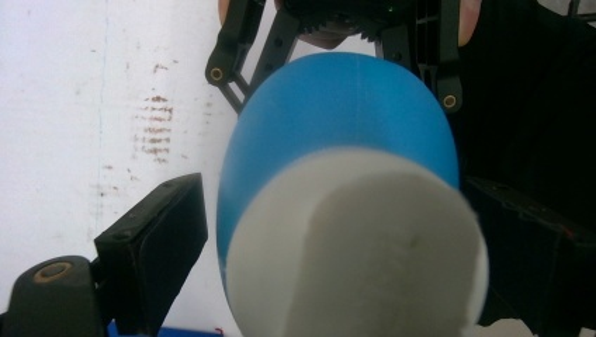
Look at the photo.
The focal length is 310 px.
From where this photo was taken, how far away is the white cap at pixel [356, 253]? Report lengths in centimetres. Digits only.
5.3

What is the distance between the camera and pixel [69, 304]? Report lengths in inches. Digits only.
2.5

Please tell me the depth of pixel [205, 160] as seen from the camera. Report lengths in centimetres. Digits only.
33.8

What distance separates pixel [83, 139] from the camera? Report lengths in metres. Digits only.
0.335

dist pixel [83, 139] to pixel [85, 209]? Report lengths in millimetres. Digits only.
79

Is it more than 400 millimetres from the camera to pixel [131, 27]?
nope

